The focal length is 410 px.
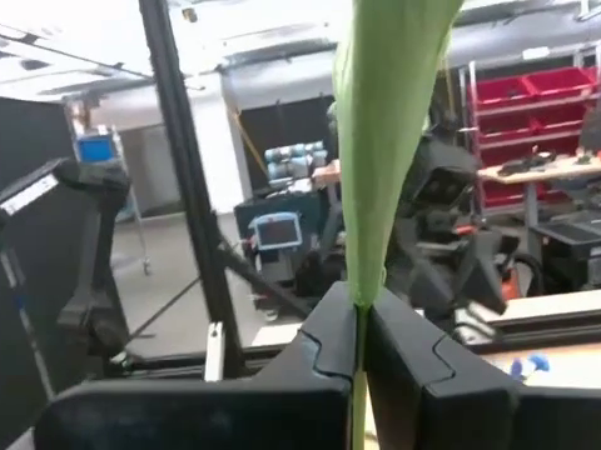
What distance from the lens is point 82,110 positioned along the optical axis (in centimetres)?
422.6

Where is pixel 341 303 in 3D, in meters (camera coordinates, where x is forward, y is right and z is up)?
(0.088, 0.009, -0.017)

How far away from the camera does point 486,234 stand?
337 mm

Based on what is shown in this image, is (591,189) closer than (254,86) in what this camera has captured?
Yes

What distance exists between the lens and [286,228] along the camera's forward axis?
2655 millimetres

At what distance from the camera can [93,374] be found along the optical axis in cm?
74.1

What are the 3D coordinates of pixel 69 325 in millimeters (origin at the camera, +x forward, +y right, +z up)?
(706, -391, -171)

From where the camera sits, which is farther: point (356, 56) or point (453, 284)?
point (453, 284)

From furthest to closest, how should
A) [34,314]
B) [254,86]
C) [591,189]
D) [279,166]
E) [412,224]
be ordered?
[254,86]
[591,189]
[279,166]
[34,314]
[412,224]

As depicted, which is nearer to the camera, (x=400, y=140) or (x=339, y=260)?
(x=400, y=140)

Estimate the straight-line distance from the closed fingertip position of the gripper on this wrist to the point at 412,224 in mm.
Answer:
222

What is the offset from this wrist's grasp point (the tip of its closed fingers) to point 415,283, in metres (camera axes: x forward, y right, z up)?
(0.185, 0.068, -0.024)

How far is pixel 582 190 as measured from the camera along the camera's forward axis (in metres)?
3.217

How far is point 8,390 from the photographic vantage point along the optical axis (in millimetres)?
2081

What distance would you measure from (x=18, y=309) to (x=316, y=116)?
11.197ft

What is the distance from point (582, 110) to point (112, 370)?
4433 millimetres

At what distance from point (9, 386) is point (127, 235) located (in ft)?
9.183

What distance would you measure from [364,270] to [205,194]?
591 millimetres

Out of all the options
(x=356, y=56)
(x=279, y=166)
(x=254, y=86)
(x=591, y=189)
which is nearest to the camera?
(x=356, y=56)

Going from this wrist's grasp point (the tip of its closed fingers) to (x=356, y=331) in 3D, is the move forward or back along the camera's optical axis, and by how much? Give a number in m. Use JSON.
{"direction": "back", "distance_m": 0.032}

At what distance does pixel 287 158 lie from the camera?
2712mm

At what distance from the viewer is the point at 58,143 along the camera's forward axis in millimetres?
2735

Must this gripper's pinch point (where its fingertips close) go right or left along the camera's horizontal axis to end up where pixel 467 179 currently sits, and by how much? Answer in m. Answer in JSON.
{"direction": "right", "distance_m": 0.124}

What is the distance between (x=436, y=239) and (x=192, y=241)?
42.6 cm

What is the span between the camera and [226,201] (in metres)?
4.865

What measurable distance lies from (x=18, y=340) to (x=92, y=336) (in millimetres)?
1883

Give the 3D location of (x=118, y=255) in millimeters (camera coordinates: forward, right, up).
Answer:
(4421, -1934, -327)
